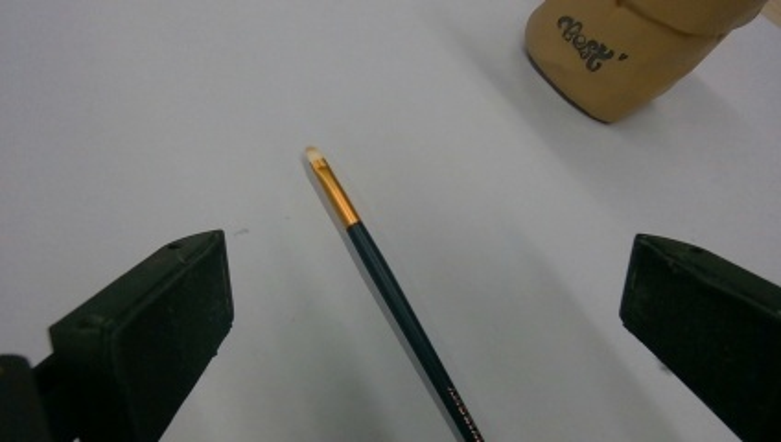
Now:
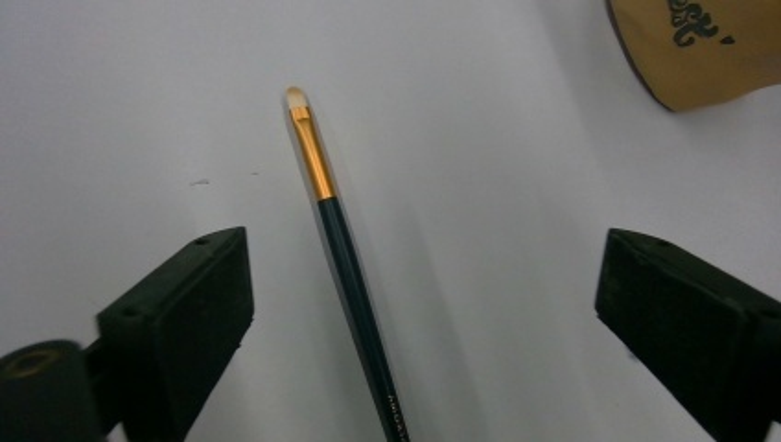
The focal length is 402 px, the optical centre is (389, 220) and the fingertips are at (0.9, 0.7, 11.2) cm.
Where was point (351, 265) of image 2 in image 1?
[388, 276]
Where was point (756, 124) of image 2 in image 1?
[672, 124]
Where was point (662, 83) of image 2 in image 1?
[591, 103]
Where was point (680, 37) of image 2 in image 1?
[591, 65]
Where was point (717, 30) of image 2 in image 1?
[613, 52]
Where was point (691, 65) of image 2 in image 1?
[606, 82]
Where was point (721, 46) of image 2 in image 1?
[620, 62]
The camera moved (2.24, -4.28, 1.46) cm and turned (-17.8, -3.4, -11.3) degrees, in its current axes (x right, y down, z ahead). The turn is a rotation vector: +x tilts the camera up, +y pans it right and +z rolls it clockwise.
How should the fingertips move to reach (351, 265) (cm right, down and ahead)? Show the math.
Same point in image 1: (388, 276)
Lens distortion: small
With the camera's turn undone = (388, 276) rotated by (17.8, 3.4, 11.3) degrees = (413, 152)
Shift in y = 152 - 265 = -113 px
Pixels from centre = 152 - 220 = -68 px
Depth = (focal length * move down - pixels from centre * move ahead) / shift = (402 * (-4.28) - (-68) * 1.46) / (-113) = (-1720.56 - (-99.28)) / (-113) = -1621.28 / (-113) = 14.3 cm
Right of the camera = (x - centre x) * depth / focal length = (351 - 389) * 14.3 / 402 = -1.4 cm
Down from the camera = (y - centre y) * depth / focal length = (265 - 220) * 14.3 / 402 = 1.6 cm
Offset = (right, down, depth) - fingertips = (-1.4, 1.6, 14.3) - (0.9, 0.7, 11.2) = (-2.3, 0.9, 3.1) cm
Between the fingers? no
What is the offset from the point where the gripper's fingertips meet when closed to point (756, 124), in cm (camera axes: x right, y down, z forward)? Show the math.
Same point in image 1: (672, 124)
Lens distortion: small
With the camera's turn undone = (672, 124) rotated by (17.8, 3.4, 11.3) degrees = (774, 42)
Shift in y = 42 - 124 = -82 px
Pixels from centre = 42 - 220 = -178 px
Depth = (focal length * move down - pixels from centre * move ahead) / shift = (402 * (-4.28) - (-178) * 1.46) / (-82) = (-1720.56 - (-259.88)) / (-82) = -1460.68 / (-82) = 17.8 cm
Right of the camera: about 16.4 cm
Down from the camera: about -4.3 cm
Offset = (right, down, depth) - fingertips = (16.4, -4.3, 17.8) - (0.9, 0.7, 11.2) = (15.5, -5.0, 6.6) cm
Between the fingers? no
